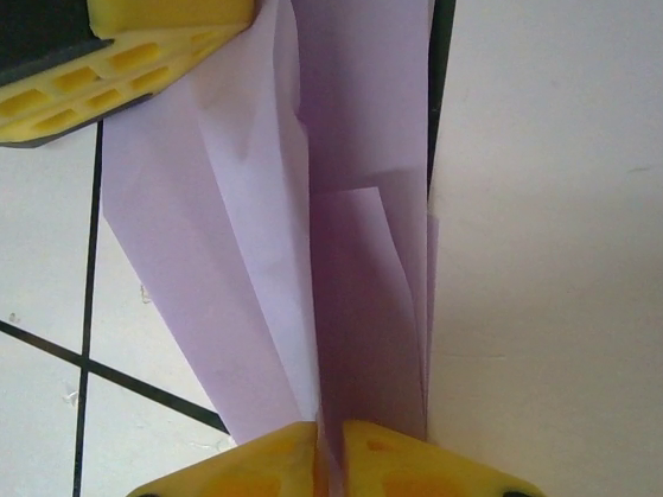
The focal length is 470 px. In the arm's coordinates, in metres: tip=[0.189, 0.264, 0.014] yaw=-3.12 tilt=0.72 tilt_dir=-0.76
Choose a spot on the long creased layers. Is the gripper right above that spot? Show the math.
Long creased layers: at (345, 222)
Spot straight below the gripper: (343, 439)
Offset right in the image ≈ 0.003 m
Offset up in the image ≈ 0.044 m
Image right, in the arm's axes = (cos(yaw), sin(yaw)) = (cos(-3.12), sin(-3.12)) = (-1.000, -0.022)
Image up, in the arm's axes = (-sin(yaw), cos(yaw)) = (0.022, -1.000)
Move = offset right × image right + offset up × image up = 0.003 × (-1.000, -0.022) + 0.044 × (0.022, -1.000) = (-0.002, -0.044) m
Goal = tip + move = (0.189, 0.264) + (-0.002, -0.044) = (0.187, 0.220) m
Distance to move = √((-0.002)² + (-0.044)²) = 0.044 m
Lined up (within 0.02 m)? 0.044 ≥ 0.02, so no
